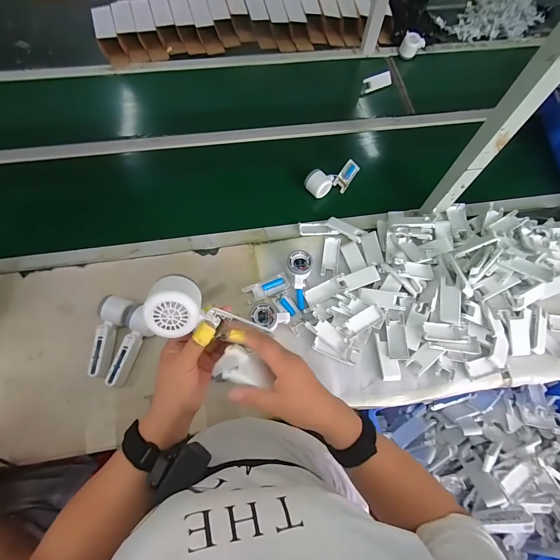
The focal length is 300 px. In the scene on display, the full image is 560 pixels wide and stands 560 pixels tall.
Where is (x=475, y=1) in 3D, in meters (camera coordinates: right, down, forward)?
(0.663, -0.945, 1.002)

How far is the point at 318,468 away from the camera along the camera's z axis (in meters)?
0.43

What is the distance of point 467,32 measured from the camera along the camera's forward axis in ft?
3.22

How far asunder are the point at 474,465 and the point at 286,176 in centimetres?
87.0

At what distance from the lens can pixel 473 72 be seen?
99.8cm

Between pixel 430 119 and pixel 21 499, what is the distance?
1359 millimetres

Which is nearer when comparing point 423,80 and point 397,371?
point 397,371

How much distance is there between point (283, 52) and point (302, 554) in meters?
1.22

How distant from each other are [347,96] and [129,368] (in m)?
1.12

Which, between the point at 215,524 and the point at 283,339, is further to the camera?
the point at 283,339

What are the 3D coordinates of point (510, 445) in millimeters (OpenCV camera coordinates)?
(499, 359, 641)

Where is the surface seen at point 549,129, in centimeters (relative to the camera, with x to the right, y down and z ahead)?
(75.0, -41.9, 82.2)

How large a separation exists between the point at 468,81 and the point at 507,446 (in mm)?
1121

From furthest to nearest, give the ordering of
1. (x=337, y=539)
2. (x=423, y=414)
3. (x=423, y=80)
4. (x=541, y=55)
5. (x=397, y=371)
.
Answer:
(x=423, y=80) → (x=423, y=414) → (x=397, y=371) → (x=541, y=55) → (x=337, y=539)

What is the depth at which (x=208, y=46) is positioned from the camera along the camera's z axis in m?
0.95

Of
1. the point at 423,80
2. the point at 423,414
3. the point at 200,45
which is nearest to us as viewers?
the point at 423,414

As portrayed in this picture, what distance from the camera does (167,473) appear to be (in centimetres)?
30.2

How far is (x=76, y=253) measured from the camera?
0.69 metres

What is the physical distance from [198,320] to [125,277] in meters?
0.43

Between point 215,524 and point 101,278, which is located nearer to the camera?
point 215,524

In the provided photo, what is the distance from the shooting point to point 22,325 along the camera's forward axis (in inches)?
24.95

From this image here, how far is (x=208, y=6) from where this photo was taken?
940 millimetres

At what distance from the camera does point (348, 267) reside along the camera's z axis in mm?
696
